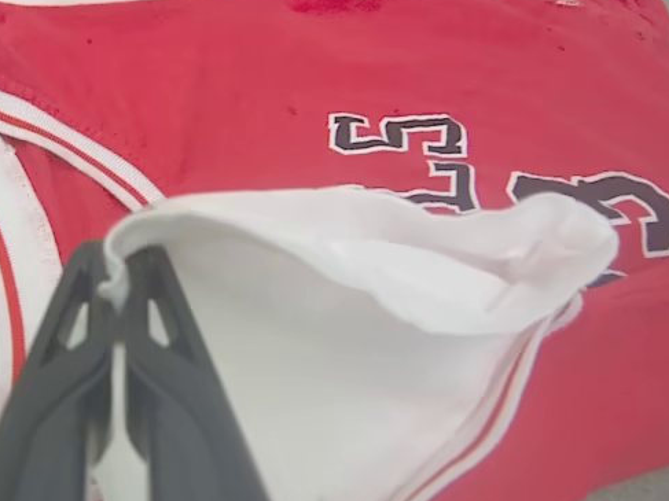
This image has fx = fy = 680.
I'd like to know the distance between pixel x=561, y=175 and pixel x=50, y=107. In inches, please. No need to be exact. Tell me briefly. About 9 in apart.
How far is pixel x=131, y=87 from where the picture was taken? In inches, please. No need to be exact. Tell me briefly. 10 in.
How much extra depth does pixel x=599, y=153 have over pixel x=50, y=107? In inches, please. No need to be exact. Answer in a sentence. Pixel x=599, y=153 is farther by 5 in.
